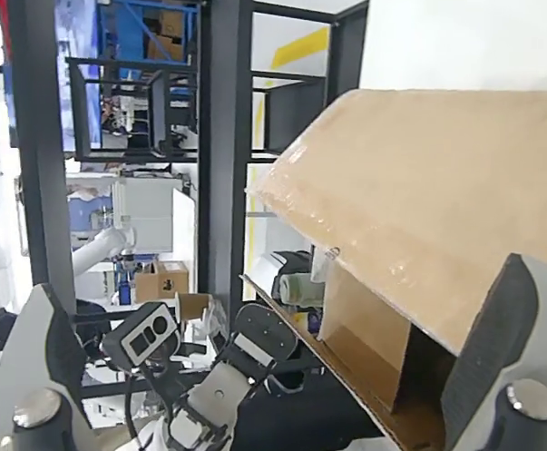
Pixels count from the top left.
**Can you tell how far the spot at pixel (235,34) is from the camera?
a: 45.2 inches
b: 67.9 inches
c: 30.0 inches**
c

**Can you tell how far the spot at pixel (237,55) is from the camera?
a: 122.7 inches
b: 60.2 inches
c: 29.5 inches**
c

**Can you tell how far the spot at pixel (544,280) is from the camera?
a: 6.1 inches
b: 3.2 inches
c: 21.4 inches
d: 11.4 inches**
b

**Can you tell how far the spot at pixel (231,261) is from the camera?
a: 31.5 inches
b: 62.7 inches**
a

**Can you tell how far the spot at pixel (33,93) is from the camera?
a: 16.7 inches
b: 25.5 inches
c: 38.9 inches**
b

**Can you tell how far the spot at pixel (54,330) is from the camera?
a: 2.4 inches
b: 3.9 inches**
b

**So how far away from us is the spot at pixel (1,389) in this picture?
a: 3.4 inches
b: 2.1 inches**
a

